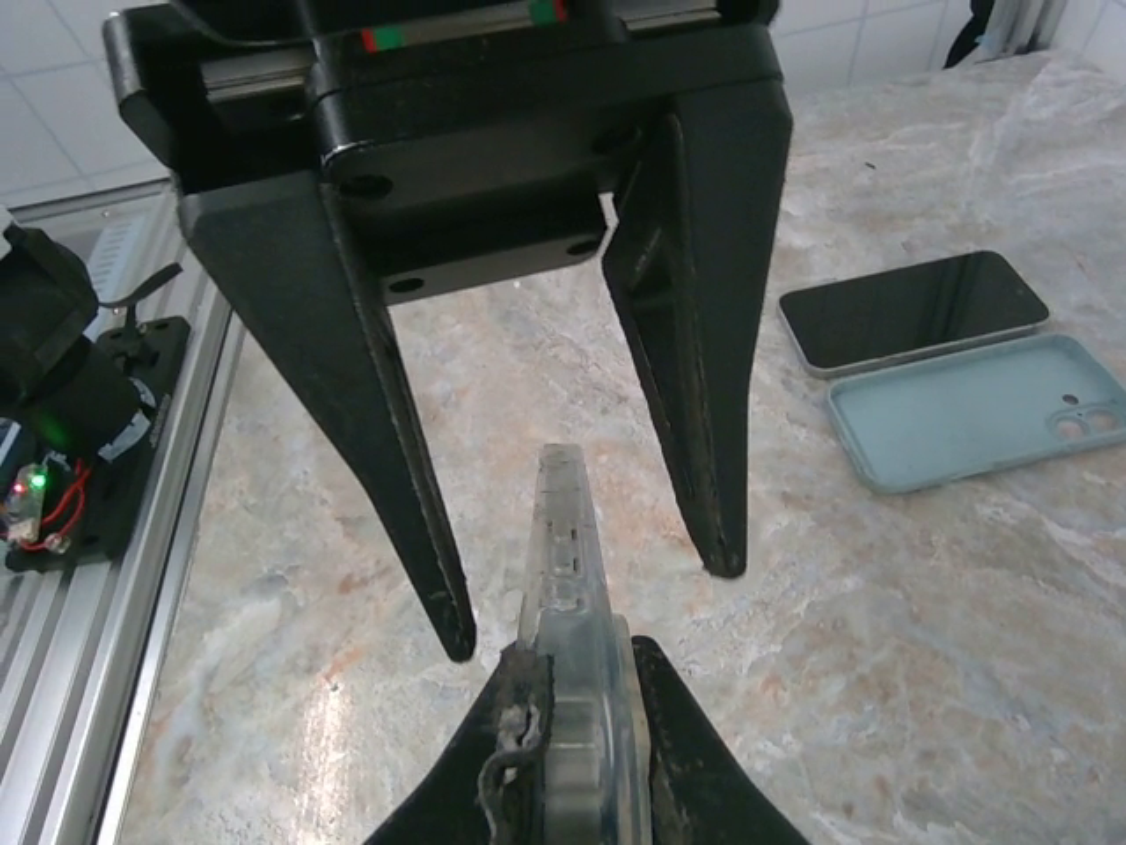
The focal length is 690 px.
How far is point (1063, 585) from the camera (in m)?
0.317
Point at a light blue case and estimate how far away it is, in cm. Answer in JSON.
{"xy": [1014, 404], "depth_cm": 37.7}
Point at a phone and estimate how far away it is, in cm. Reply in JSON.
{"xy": [940, 307], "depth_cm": 41.7}
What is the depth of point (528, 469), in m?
0.397
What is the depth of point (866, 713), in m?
0.296
